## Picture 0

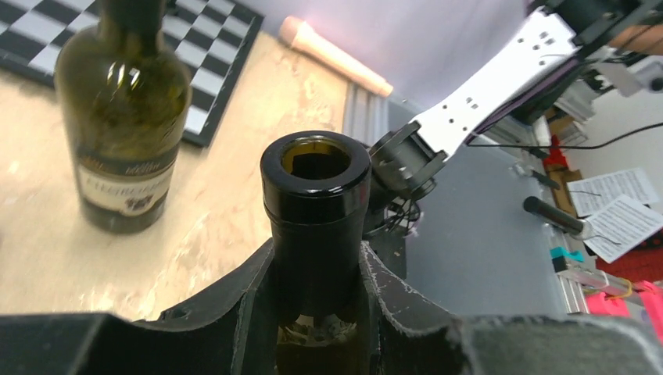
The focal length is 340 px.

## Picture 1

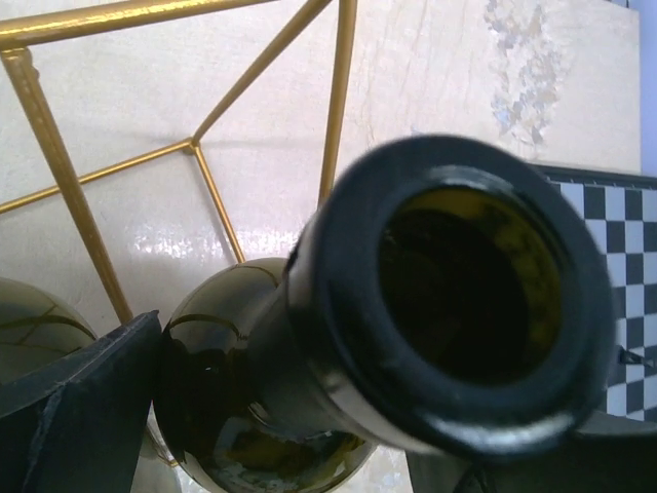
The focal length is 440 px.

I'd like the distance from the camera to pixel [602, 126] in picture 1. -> about 517 mm
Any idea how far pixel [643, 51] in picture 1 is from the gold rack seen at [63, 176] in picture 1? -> about 677 mm
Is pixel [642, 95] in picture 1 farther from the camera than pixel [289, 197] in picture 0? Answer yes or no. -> yes
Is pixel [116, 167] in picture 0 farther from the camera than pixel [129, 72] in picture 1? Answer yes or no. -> no
